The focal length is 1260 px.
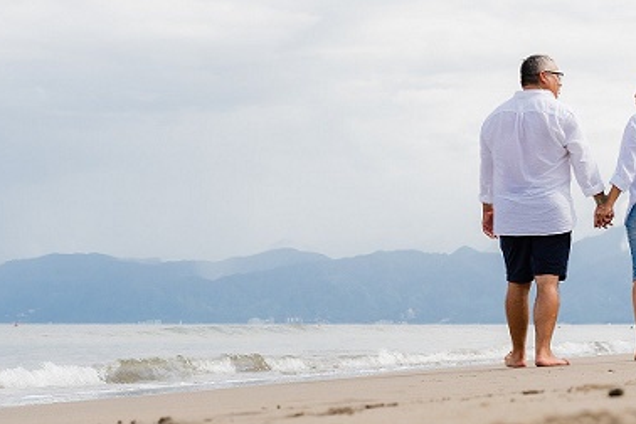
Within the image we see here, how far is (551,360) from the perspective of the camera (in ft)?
28.1

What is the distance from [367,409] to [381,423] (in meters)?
0.89

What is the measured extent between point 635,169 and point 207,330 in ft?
113

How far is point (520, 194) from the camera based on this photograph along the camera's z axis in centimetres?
861

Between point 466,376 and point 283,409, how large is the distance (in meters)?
2.66

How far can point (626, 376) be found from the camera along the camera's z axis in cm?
640

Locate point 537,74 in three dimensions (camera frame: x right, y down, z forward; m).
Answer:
(1.51, -0.94, 8.67)

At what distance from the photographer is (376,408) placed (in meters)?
5.10

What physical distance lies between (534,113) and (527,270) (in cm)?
107

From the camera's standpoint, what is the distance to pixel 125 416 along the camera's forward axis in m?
5.86

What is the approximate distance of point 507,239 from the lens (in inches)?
343

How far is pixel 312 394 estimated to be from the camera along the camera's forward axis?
23.6 feet

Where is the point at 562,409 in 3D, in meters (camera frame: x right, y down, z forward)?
(0.77, 0.62, 3.99)

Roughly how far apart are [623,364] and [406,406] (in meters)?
3.49

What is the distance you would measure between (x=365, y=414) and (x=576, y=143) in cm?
439

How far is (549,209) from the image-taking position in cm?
855

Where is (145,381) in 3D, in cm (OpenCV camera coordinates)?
(-180, 176, 1310)

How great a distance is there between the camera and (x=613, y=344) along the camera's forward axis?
21.5 m
